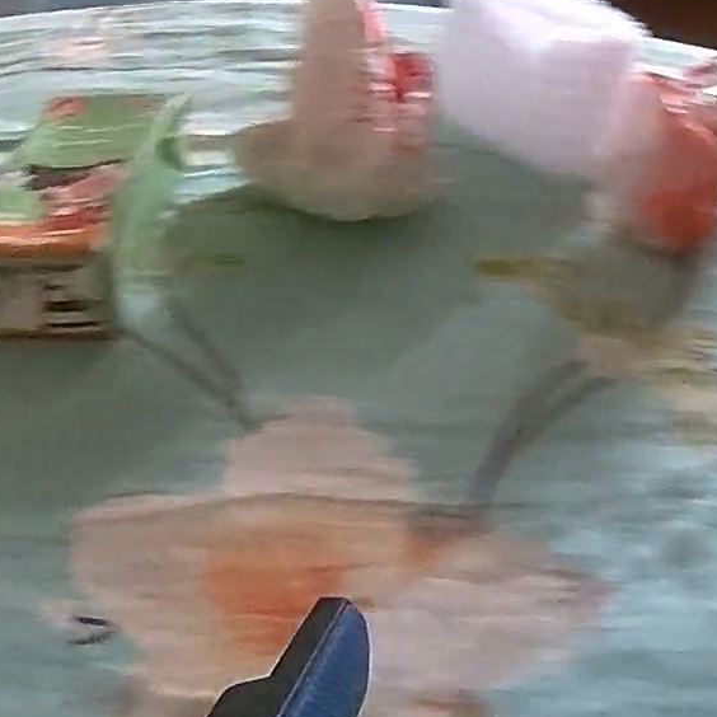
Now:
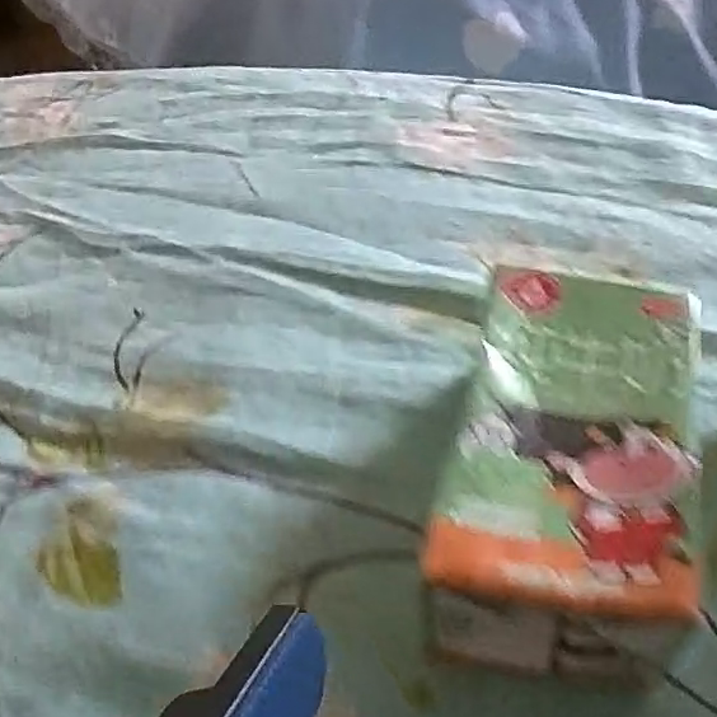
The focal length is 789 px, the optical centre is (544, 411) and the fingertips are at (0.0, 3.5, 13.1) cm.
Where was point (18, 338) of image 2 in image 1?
out of view
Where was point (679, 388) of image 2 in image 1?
[141, 143]
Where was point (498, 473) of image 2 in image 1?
[11, 199]
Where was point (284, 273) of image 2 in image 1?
out of view
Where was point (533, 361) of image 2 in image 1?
[54, 143]
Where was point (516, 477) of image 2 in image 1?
[21, 199]
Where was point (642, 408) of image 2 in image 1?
[114, 156]
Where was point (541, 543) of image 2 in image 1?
[20, 225]
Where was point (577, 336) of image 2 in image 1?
[88, 126]
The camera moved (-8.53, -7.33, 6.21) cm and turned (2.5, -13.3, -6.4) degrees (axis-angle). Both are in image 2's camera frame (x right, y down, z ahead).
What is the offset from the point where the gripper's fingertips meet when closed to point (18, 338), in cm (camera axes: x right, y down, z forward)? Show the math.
Same point in image 1: out of view, so can't triangulate
Depth by eye ≈ 18.5 cm
Right of the camera ≈ -14.8 cm
Down from the camera ≈ -2.0 cm
Offset = (right, down, depth) - fingertips = (-14.8, -2.0, 18.5) - (0.0, 3.5, 13.1) = (-14.8, -5.5, 5.4) cm
Between the fingers? no
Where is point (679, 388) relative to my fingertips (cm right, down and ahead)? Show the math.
Same point in image 1: (141, 143)
Lens distortion: too large to triangulate
Depth by eye ≈ 15.6 cm
Right of the camera = (x - centre x) × depth / focal length = (679 - 544) × 15.6 / 789 = 2.7 cm
Down from the camera = (y - centre y) × depth / focal length = (388 - 411) × 15.6 / 789 = -0.5 cm
Offset = (right, down, depth) - fingertips = (2.7, -0.5, 15.6) - (0.0, 3.5, 13.1) = (2.7, -4.0, 2.5) cm
Between the fingers? no
